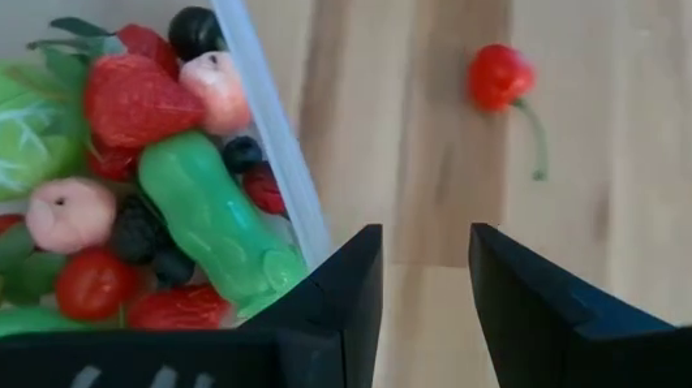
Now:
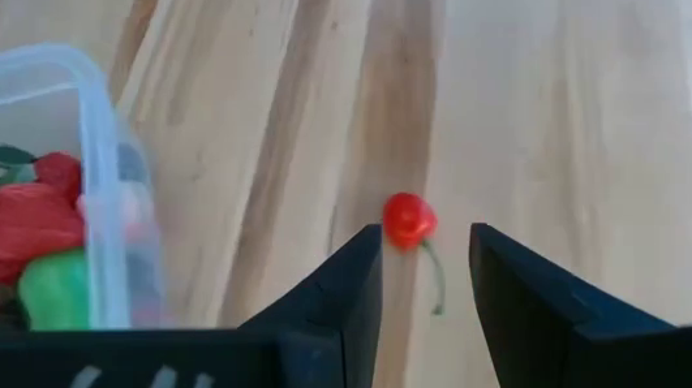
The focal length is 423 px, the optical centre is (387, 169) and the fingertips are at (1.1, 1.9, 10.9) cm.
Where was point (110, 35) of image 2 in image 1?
out of view
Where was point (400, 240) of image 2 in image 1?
[488, 101]
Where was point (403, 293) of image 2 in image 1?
[495, 159]
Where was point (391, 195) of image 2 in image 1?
[479, 49]
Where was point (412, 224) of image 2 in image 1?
[505, 81]
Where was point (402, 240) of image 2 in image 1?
[490, 101]
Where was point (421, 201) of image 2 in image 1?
[516, 54]
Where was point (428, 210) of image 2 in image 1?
[523, 64]
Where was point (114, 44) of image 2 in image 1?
out of view
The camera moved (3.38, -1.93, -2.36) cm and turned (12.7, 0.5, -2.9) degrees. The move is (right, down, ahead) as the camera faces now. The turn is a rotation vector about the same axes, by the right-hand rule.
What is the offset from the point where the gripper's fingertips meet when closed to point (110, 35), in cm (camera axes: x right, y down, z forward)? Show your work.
Match in image 1: out of view, so can't triangulate
Depth by eye ≈ 24.4 cm
Right of the camera ≈ -16.2 cm
Down from the camera ≈ -7.8 cm
Offset = (right, down, depth) - fingertips = (-16.2, -7.8, 24.4) - (1.1, 1.9, 10.9) = (-17.3, -9.7, 13.5) cm
Between the fingers? no
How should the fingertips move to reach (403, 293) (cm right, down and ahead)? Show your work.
Match in image 1: (495, 159)
Lens distortion: small
Without the rotation = (495, 159) rotated by (-12.7, -0.5, 2.9) degrees = (491, 259)
Shift in x = 491 - 403 = 88 px
Pixels from centre = 491 - 387 = 104 px
Depth = (focal length · move right - pixels from centre · move ahead) / shift = (423 · 3.38 - 104 · (-2.36)) / 88 = (1429.74 - (-245.44)) / 88 = 1675.18 / 88 = 19.0 cm
Right of the camera = (x - centre x) · depth / focal length = (403 - 387) · 19.0 / 423 = 0.7 cm
Down from the camera = (y - centre y) · depth / focal length = (293 - 169) · 19.0 / 423 = 5.6 cm
Offset = (right, down, depth) - fingertips = (0.7, 5.6, 19.0) - (1.1, 1.9, 10.9) = (-0.4, 3.7, 8.1) cm
Between the fingers? no
